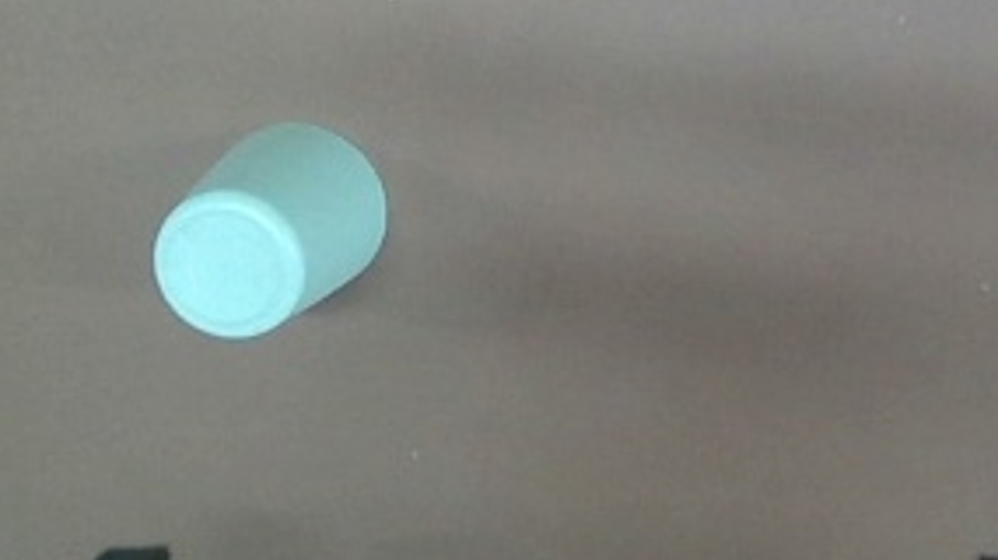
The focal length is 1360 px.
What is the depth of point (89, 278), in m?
0.58
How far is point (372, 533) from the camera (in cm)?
59.8
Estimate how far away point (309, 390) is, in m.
0.59
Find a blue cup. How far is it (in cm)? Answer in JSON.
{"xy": [285, 222], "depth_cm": 49.2}
